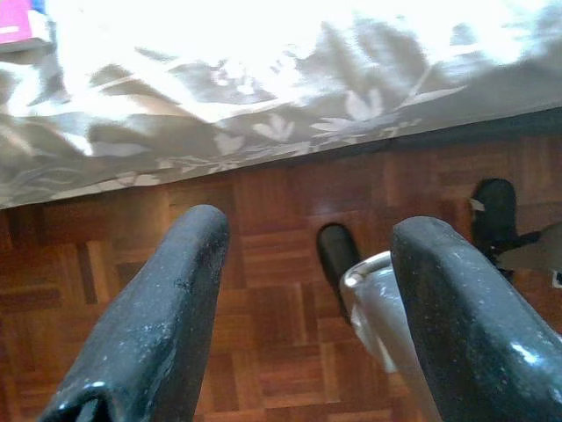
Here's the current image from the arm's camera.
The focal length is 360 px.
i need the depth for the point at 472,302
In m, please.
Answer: 0.063 m
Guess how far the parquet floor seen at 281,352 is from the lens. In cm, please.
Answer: 71.9 cm
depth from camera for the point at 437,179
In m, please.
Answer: 0.662 m
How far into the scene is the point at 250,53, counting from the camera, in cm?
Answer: 23.5 cm
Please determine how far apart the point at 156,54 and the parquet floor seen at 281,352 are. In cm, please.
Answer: 63.3 cm
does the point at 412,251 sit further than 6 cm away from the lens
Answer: yes
